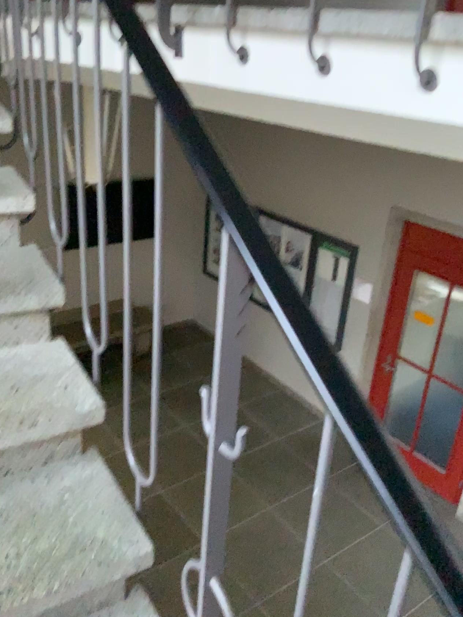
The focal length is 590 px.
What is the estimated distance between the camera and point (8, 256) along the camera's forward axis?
1.63 meters

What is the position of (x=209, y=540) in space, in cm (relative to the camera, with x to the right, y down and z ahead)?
(-4, 41, 106)

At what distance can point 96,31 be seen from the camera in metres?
1.89

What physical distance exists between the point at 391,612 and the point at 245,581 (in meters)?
3.93

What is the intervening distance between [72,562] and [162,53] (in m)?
1.43

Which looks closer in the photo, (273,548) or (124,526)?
(124,526)

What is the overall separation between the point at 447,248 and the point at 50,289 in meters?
3.99

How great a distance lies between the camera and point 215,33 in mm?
1638

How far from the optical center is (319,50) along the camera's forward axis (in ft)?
4.59

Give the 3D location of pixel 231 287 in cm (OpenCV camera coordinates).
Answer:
(0, -3, 80)

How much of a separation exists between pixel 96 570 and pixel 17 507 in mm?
240

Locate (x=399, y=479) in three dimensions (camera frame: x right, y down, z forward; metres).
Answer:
(0.18, 0.18, 0.62)

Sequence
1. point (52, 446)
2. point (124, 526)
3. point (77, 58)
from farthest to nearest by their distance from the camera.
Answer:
point (77, 58), point (52, 446), point (124, 526)

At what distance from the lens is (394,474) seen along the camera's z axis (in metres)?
0.63

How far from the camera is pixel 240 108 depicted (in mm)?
1762

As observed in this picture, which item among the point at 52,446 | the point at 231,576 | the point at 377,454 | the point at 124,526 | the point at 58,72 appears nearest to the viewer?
the point at 377,454

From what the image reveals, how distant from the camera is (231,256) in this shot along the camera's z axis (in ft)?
2.51

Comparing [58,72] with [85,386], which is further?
[58,72]

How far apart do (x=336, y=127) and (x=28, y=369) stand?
3.31 feet

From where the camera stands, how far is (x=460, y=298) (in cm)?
483

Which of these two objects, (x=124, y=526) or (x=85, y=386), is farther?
(x=85, y=386)

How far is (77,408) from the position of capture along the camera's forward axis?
136cm

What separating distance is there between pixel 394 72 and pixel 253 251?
0.78 metres
